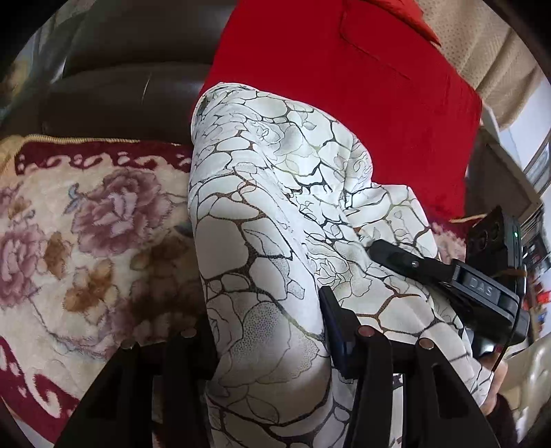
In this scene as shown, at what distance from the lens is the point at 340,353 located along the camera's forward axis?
7.1cm

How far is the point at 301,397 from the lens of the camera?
64mm

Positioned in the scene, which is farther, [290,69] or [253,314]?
[290,69]

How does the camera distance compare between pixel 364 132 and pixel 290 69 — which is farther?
pixel 364 132

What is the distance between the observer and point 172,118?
301 millimetres

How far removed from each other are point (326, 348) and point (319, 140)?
204 mm

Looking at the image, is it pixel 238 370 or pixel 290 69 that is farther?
pixel 290 69

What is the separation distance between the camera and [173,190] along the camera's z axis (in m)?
0.199

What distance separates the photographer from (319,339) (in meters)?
0.080

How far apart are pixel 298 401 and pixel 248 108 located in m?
0.240

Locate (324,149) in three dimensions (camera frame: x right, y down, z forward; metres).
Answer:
(0.055, -0.094, 0.213)

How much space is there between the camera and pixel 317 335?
3.17 inches

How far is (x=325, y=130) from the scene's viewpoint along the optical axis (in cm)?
21.4

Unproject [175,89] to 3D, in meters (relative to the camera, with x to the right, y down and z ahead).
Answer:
(-0.179, -0.265, 0.283)

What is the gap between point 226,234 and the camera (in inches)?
3.94

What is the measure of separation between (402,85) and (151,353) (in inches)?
26.37

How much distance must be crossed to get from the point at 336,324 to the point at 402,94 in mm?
599
